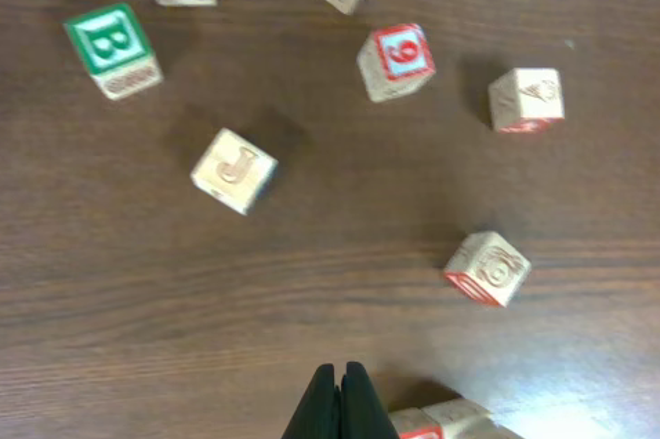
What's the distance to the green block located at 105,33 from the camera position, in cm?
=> It's about 21.4 centimetres away.
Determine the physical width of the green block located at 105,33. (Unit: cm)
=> I'd put it at 3.1 centimetres.
